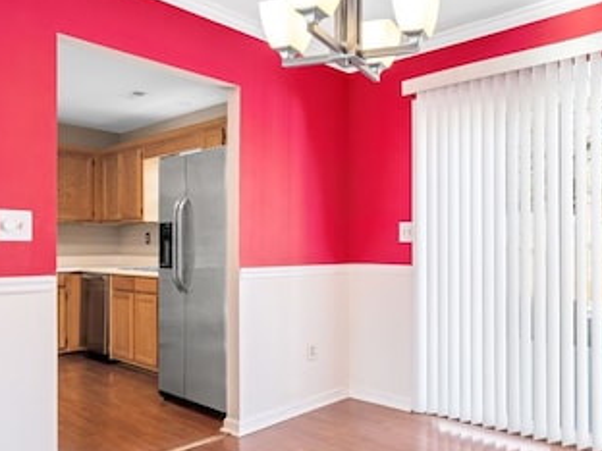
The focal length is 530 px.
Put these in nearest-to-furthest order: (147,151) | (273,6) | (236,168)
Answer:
(273,6) < (236,168) < (147,151)

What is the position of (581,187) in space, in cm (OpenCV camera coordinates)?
(153, -21, 266)

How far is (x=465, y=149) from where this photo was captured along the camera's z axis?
331cm

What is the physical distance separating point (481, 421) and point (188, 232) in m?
2.41

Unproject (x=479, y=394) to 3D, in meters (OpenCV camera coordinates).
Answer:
(1.13, 1.07, 3.19)

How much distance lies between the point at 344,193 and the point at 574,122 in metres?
1.88

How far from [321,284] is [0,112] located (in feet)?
6.89

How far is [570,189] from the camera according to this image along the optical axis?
2.74m

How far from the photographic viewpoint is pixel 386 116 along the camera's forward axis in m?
3.89

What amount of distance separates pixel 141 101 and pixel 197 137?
552mm

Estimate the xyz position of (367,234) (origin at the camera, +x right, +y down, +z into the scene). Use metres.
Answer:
(0.52, 0.07, 4.01)

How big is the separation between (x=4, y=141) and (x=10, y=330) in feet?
2.68

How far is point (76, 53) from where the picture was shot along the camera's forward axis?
159 inches

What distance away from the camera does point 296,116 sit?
12.6 ft

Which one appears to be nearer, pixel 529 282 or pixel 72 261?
pixel 529 282

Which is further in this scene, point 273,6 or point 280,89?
point 280,89

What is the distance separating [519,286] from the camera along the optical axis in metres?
3.00

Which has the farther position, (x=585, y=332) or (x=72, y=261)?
(x=72, y=261)

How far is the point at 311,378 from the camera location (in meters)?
3.83

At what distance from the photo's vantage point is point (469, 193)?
329 cm

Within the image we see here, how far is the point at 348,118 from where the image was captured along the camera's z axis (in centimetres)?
420

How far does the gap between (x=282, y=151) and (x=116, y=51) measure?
1.14 metres

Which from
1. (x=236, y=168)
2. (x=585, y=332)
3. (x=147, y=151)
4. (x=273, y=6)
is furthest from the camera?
(x=147, y=151)
